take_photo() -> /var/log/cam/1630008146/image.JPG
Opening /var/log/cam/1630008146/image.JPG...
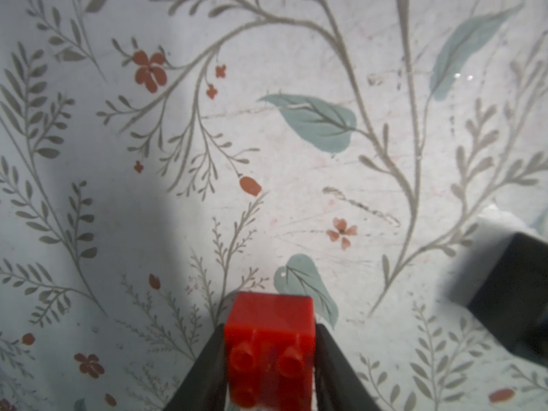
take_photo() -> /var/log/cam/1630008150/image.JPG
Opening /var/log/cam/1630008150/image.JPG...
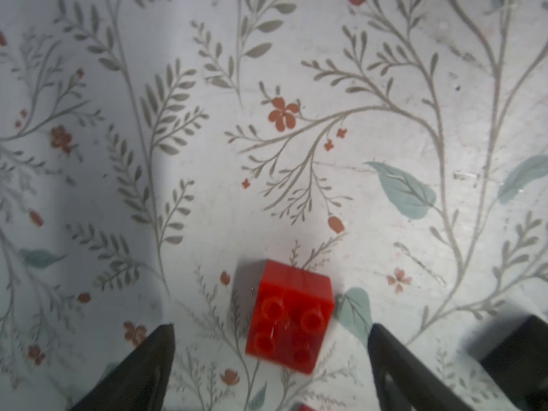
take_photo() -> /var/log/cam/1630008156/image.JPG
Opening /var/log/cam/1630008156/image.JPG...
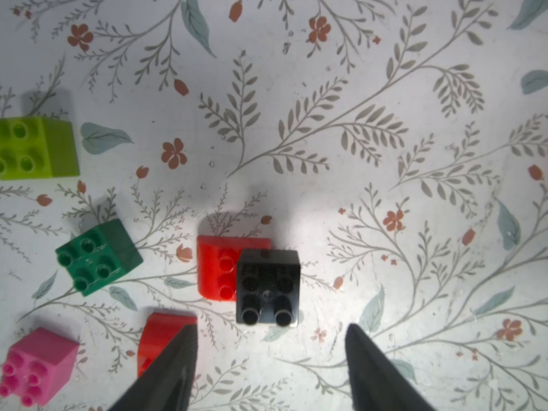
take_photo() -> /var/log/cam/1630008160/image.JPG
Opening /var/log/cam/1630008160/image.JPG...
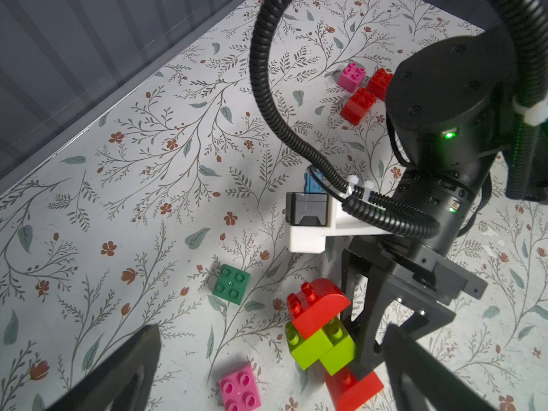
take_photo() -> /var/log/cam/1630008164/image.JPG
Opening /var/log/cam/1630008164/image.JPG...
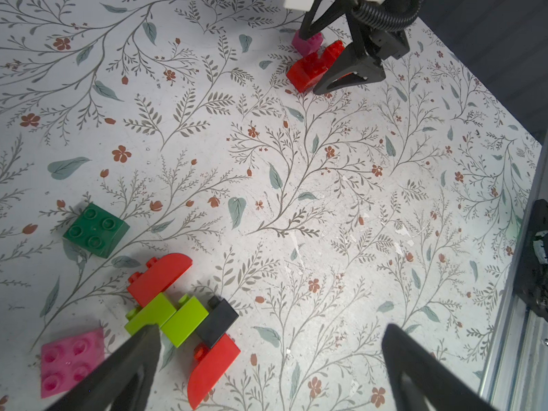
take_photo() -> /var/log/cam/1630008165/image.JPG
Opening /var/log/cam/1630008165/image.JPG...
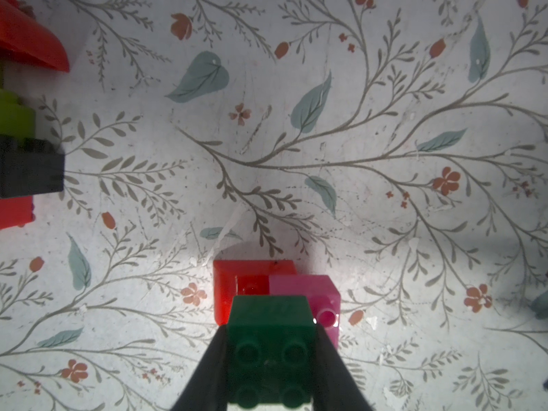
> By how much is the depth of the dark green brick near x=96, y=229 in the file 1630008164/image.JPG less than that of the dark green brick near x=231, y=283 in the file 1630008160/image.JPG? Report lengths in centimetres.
5.7 centimetres
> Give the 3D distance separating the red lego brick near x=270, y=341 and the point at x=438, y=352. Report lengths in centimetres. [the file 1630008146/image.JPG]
6.9 centimetres
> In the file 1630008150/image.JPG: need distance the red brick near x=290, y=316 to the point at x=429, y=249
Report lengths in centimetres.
6.6 centimetres
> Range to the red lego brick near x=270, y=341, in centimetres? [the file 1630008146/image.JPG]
8.0 centimetres
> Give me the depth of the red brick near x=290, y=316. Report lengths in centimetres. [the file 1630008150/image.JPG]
9.6 centimetres
